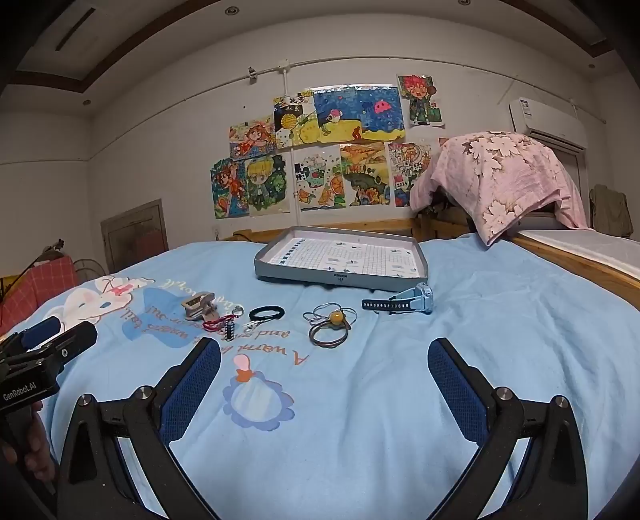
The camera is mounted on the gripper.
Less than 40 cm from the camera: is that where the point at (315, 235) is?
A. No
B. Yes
A. No
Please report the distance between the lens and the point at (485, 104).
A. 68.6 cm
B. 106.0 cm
B. 106.0 cm
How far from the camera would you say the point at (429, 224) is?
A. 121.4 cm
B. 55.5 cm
A. 121.4 cm
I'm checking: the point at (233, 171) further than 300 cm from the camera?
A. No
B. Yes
A. No
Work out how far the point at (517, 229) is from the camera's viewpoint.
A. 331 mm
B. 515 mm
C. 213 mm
B. 515 mm
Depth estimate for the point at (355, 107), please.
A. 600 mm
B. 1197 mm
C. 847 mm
B. 1197 mm
